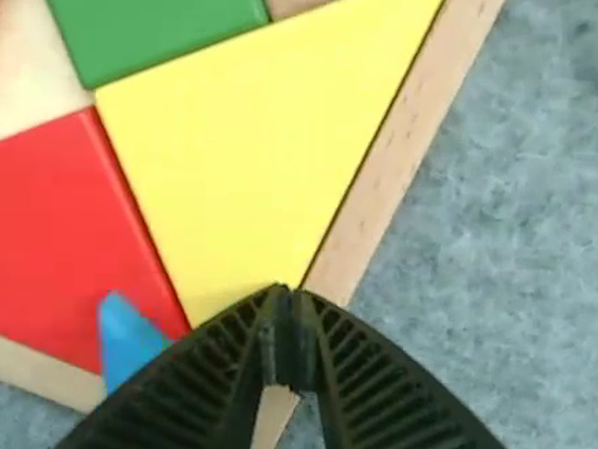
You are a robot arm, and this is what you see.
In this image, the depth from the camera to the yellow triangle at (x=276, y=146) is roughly 0.11 m.
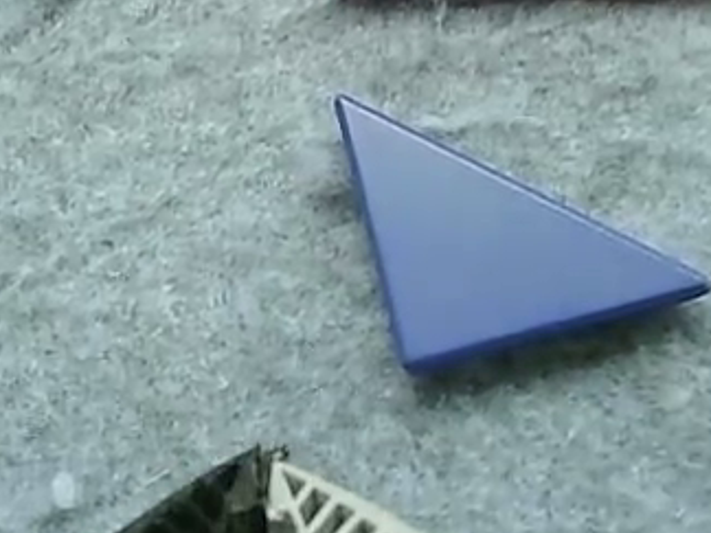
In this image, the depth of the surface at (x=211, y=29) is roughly 0.18 m.
